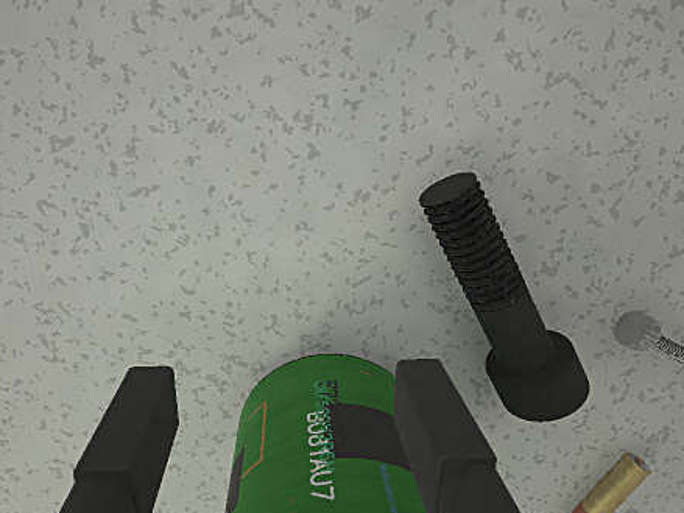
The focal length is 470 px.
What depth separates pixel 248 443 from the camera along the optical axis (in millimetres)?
156

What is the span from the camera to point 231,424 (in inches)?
7.70

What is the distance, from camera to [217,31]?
0.470ft

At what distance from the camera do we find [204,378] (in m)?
0.187

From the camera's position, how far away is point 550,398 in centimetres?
16.7

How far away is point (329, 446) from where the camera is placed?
0.138 metres

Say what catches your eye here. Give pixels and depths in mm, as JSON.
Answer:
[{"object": "can", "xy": [329, 501], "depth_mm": 120}, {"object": "battery", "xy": [606, 496], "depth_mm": 217}, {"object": "bolt", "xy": [504, 306], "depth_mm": 160}]

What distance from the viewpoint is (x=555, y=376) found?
16.6cm

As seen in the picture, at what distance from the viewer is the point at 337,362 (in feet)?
0.584

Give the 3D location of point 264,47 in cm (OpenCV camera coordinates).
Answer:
(-2.6, -6.7, 14.7)

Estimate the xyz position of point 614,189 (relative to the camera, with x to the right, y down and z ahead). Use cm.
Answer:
(9.7, -2.4, 17.7)

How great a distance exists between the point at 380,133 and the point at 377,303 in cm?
6.4

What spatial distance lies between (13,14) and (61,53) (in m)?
0.018
